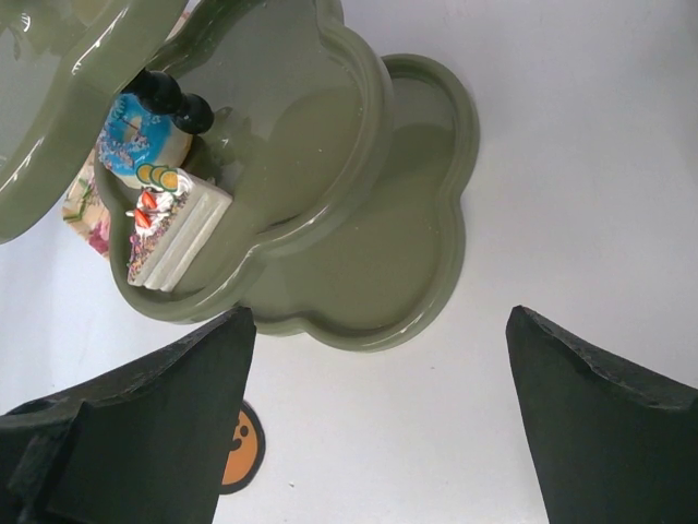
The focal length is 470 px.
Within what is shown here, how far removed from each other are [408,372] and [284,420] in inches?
4.78

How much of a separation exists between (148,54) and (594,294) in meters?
0.277

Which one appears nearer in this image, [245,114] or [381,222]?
[245,114]

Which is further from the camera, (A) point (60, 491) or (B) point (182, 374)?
(B) point (182, 374)

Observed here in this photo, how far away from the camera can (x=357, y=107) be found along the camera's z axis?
0.251 m

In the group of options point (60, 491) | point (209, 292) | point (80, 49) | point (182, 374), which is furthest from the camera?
point (209, 292)

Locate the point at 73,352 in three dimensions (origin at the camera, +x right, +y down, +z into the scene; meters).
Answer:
(-0.320, 0.105, 0.571)

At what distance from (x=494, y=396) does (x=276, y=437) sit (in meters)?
0.190

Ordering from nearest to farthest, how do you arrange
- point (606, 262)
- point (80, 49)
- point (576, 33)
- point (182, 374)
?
point (182, 374) → point (80, 49) → point (606, 262) → point (576, 33)

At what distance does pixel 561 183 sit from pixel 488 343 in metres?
0.123

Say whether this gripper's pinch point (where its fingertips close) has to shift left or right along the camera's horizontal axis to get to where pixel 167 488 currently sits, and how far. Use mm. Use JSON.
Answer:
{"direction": "left", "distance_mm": 45}

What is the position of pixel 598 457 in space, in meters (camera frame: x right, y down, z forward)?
(0.046, 0.036, 0.083)

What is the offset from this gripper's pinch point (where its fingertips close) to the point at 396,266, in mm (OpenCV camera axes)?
(27, -13, 217)

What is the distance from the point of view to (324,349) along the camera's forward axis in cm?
39.3

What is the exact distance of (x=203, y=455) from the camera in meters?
0.108

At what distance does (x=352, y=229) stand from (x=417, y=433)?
0.169m

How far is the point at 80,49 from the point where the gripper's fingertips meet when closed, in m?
0.134

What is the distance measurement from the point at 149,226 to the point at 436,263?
19.3 centimetres

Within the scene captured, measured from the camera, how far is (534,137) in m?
0.335

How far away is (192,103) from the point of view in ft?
0.914

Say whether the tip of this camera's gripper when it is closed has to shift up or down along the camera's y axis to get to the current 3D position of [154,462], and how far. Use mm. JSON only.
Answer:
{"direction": "down", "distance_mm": 19}

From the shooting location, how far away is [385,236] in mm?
378

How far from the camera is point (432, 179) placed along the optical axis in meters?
0.365

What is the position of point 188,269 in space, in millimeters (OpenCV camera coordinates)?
(-96, 4, 291)

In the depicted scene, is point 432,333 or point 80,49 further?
point 432,333

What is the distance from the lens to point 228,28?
33.1 cm

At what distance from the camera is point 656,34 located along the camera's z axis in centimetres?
30.4
